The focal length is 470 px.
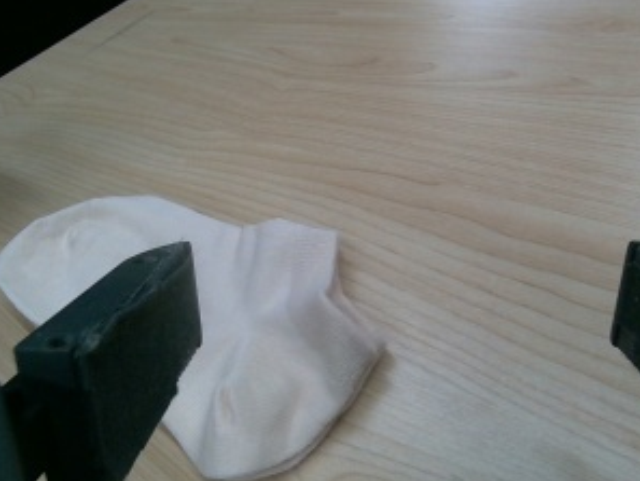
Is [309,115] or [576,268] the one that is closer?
[576,268]

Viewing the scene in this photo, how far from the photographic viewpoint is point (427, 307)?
171 mm

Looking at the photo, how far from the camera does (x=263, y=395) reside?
0.492ft

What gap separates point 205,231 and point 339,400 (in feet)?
0.350

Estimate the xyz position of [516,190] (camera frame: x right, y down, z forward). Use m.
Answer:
(0.085, -0.021, 0.195)

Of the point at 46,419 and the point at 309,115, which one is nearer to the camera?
the point at 46,419

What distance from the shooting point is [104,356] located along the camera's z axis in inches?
2.59

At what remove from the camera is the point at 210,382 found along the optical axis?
0.533 feet

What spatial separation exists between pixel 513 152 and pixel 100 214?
0.666 ft

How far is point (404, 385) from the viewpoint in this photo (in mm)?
154

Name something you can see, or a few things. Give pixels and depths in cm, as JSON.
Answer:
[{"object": "sock", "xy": [235, 324], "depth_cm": 17.6}]

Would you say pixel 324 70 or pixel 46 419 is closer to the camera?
pixel 46 419

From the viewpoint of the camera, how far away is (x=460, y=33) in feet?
0.977

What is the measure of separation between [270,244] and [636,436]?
138 mm

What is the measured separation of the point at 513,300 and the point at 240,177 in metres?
0.158

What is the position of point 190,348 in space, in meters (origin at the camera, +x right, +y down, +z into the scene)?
(-0.025, 0.021, 0.093)

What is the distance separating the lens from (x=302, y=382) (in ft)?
0.502

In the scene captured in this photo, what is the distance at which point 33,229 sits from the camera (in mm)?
242
